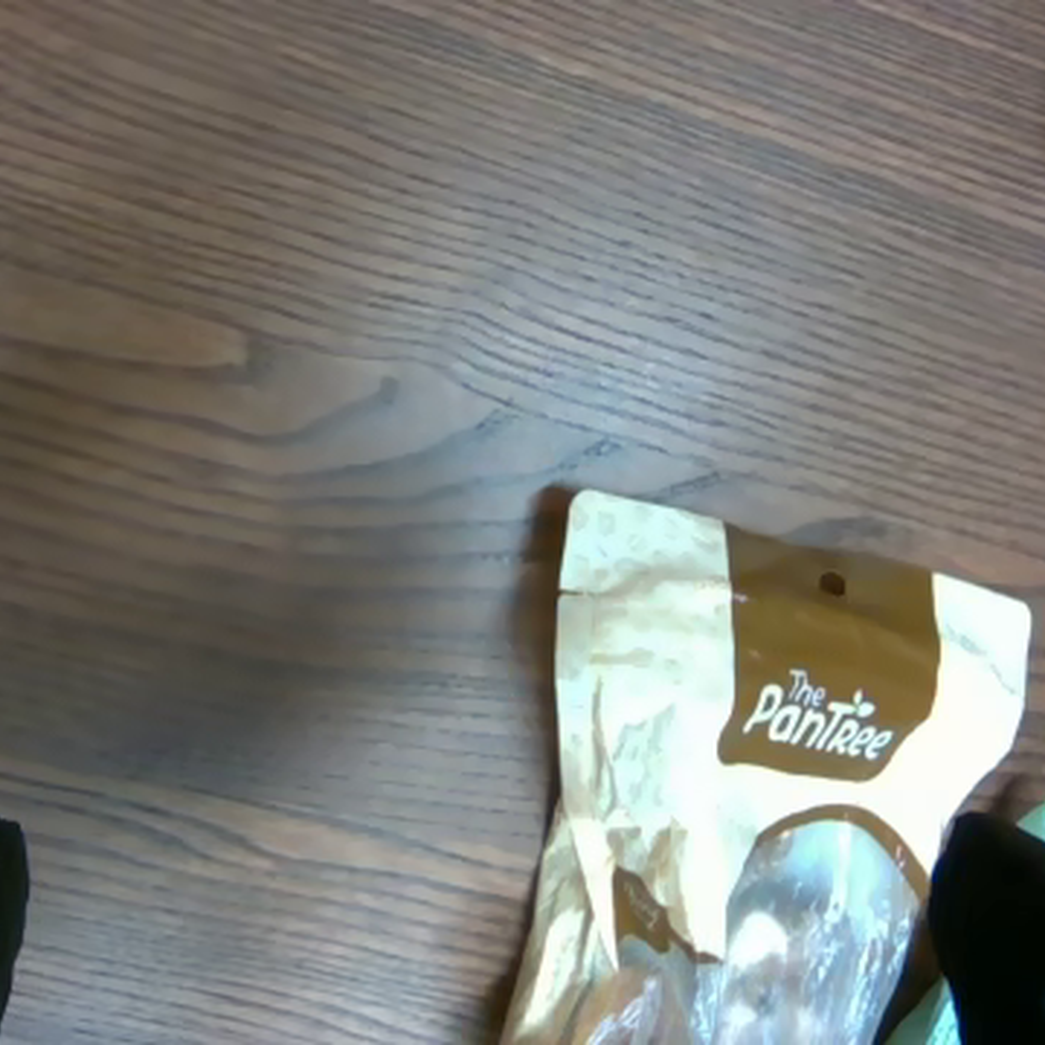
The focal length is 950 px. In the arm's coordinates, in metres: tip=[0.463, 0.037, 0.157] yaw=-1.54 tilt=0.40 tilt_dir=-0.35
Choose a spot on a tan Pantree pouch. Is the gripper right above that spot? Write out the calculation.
Tan Pantree pouch: at (793, 677)
Spot straight below the gripper: (369, 597)
Gap right in the image: about 0.103 m
Gap up in the image: about -0.016 m
Image right, in the arm's axes = (cos(yaw), sin(yaw)) = (cos(-1.54), sin(-1.54)) = (0.031, -1.000)
Image up, in the arm's axes = (-sin(yaw), cos(yaw)) = (1.000, 0.031)
Move = gap right * image right + gap up * image up = 0.103 * (0.031, -1.000) + (-0.016) * (1.000, 0.031) = (-0.013, -0.103) m
Target = tip + move = (0.463, 0.037) + (-0.013, -0.103) = (0.450, -0.066) m
Distance to move = sqrt((-0.013)^2 + (-0.103)^2) = 0.104 m
Lined up (within 0.02 m)? 0.104 >= 0.02, so no
